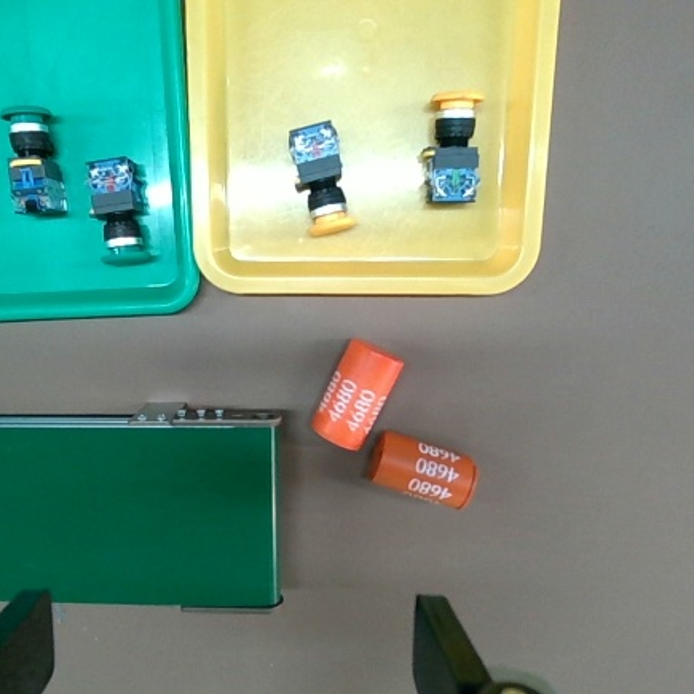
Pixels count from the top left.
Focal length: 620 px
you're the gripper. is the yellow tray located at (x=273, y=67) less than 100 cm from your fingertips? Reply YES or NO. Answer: YES
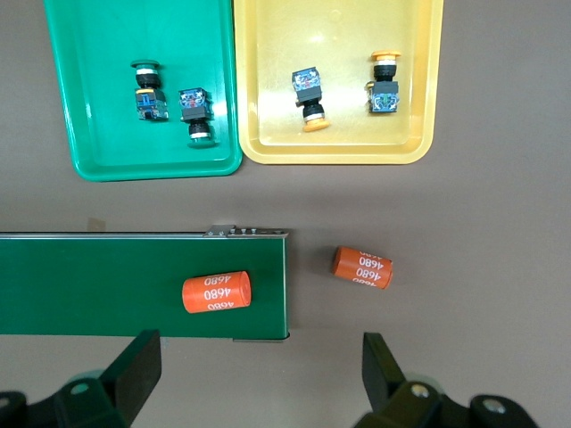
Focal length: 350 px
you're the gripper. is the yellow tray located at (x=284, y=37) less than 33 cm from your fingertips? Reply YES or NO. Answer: NO
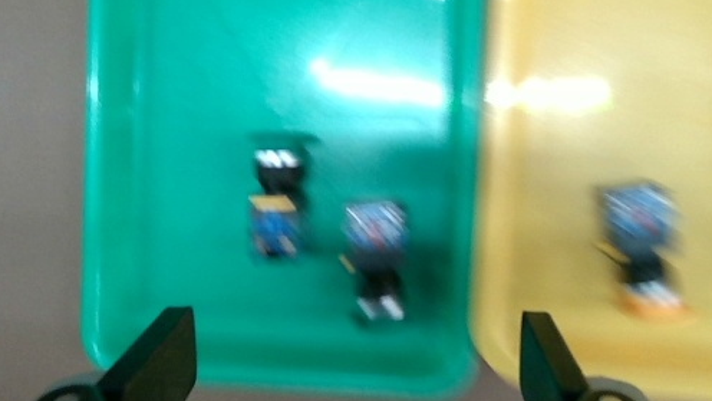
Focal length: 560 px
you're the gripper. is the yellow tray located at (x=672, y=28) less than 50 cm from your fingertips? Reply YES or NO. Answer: YES
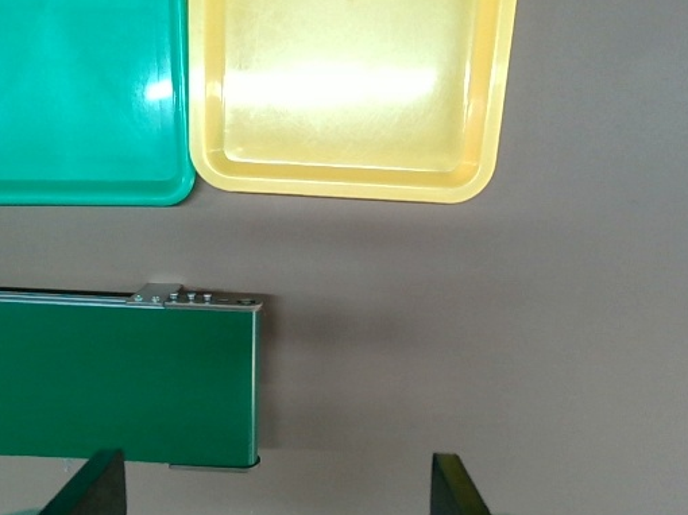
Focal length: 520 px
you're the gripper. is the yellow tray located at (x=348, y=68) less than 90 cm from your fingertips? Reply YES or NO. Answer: YES
